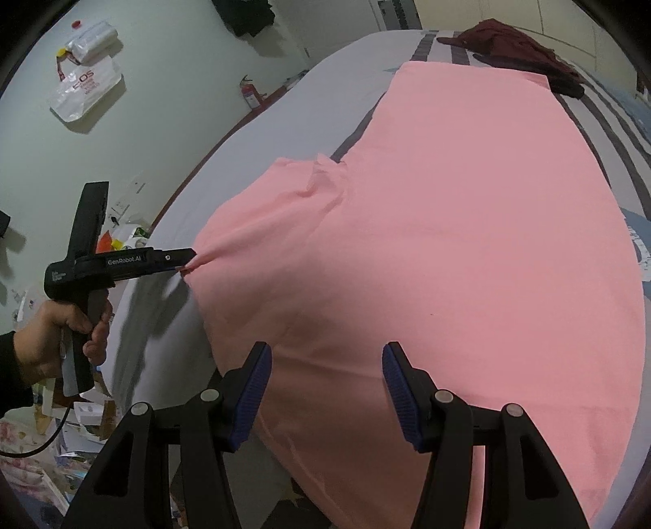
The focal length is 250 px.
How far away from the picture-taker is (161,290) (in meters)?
0.286

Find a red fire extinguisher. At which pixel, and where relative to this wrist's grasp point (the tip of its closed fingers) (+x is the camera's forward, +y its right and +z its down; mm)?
[248, 91], offset (1298, -588, -1478)

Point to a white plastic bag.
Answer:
[85, 89]

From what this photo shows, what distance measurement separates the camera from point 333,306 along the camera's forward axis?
0.174 metres

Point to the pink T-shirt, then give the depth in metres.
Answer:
(447, 244), 0.166 metres

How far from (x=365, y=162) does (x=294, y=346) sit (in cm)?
18.3

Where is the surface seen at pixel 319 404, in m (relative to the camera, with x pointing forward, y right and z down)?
(0.142, -0.004, 0.076)

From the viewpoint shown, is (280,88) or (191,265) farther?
(280,88)

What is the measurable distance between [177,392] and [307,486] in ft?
0.543

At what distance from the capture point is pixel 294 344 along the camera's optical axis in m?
0.167

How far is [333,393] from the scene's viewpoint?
5.63 inches

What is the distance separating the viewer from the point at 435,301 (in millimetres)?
153

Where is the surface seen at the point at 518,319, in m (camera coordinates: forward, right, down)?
(0.127, 0.126, 0.025)

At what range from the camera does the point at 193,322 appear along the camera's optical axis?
23.5 cm

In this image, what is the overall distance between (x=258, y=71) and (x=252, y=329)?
2.259 m

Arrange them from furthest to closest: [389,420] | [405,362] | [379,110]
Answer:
[379,110] → [389,420] → [405,362]

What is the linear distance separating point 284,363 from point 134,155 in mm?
1691

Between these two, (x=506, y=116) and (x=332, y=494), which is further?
(x=506, y=116)

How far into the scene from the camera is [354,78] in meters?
0.408

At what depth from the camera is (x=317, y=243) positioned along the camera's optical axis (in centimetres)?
20.5

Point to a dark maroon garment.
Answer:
(521, 49)

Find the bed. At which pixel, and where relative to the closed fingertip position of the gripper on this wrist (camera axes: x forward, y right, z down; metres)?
[293, 122], offset (0.242, -0.058, -0.316)
